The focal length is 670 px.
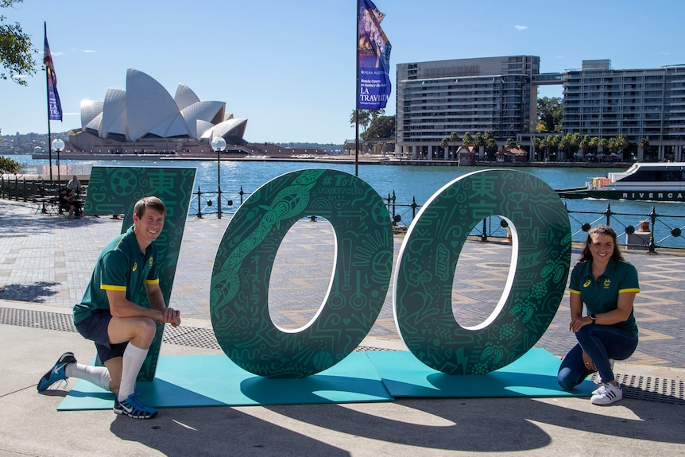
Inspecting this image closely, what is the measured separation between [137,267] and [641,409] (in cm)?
338

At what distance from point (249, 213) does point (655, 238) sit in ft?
81.6

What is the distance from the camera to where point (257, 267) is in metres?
4.82

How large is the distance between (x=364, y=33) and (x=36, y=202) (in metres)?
12.9

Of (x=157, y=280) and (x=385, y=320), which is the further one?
(x=385, y=320)

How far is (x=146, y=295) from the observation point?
4590 mm

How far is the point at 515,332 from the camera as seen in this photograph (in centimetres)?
520

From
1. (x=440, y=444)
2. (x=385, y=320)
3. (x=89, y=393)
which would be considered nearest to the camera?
(x=440, y=444)

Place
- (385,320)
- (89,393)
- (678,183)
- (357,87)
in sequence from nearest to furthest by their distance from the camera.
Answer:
(89,393), (385,320), (357,87), (678,183)

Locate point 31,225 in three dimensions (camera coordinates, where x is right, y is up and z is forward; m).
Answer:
(-7.89, 0.08, 17.11)

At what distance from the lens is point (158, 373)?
4996mm

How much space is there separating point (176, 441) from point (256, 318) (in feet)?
4.11

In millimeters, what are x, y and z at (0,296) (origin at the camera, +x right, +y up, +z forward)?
(-4222, -834, 8328)

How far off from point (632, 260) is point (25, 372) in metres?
10.2

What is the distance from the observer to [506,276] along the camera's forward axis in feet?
34.0

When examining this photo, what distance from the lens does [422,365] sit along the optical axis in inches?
211

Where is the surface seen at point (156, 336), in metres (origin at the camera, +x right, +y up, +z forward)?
(-1.34, -0.78, 4.84)

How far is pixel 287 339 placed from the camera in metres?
4.96

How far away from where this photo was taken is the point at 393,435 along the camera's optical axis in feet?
13.0

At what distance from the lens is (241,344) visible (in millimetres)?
4875

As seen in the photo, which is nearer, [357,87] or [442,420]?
[442,420]

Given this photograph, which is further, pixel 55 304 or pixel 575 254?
pixel 575 254

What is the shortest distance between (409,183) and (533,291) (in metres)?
66.1
